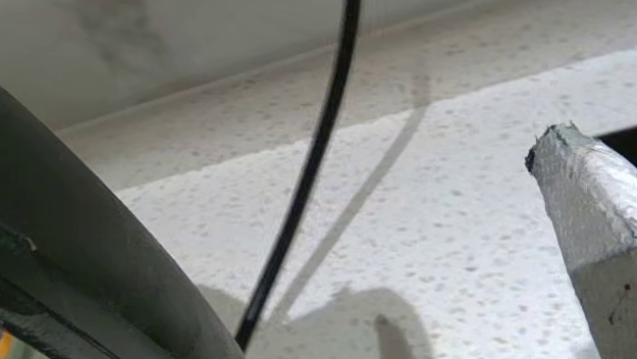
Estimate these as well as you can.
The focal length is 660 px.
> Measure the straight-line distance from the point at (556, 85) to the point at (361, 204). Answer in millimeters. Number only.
118
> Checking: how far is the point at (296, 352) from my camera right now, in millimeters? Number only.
283
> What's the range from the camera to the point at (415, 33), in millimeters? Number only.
351
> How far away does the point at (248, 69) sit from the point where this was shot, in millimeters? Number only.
352
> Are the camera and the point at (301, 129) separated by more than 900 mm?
No.
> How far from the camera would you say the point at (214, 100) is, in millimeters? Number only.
359
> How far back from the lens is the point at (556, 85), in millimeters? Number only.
354
